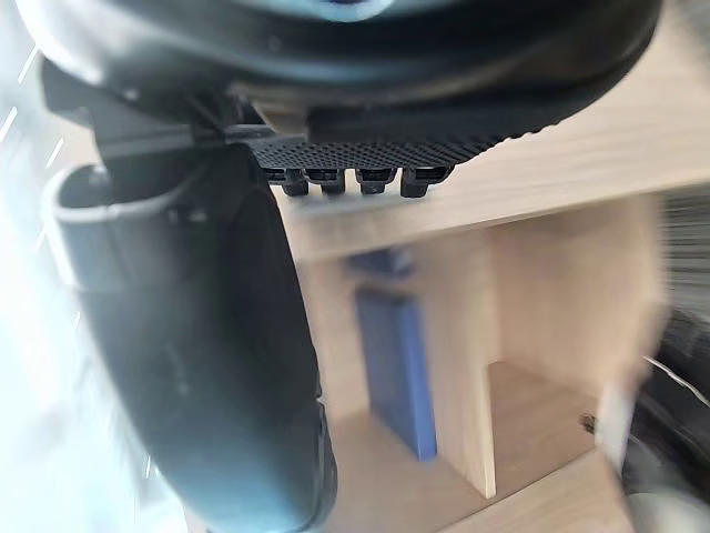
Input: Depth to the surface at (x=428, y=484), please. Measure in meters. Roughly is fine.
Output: 0.50 meters
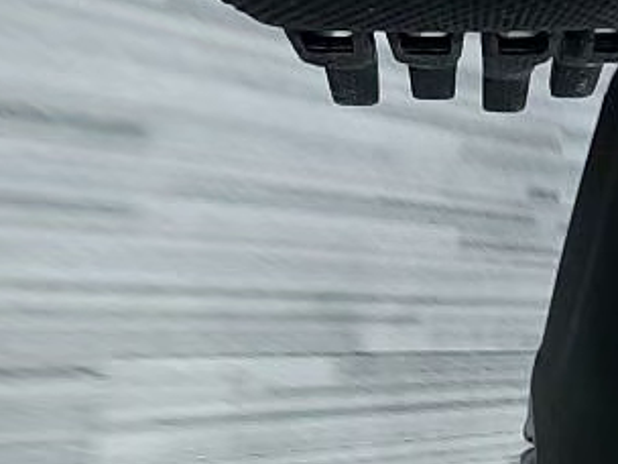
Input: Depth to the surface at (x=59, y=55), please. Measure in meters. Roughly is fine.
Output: 0.58 meters
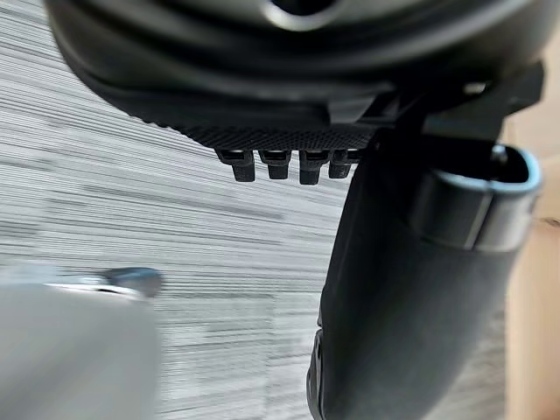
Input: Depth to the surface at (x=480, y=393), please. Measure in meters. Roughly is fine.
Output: 1.03 meters
